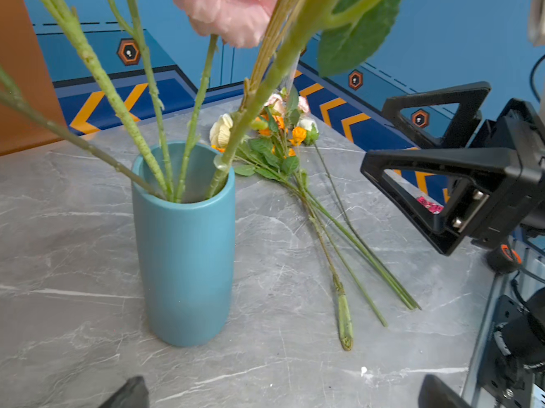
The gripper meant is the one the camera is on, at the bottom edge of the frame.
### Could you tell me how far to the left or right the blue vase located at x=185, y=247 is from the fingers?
3 inches left

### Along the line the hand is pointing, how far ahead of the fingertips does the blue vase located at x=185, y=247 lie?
5 inches

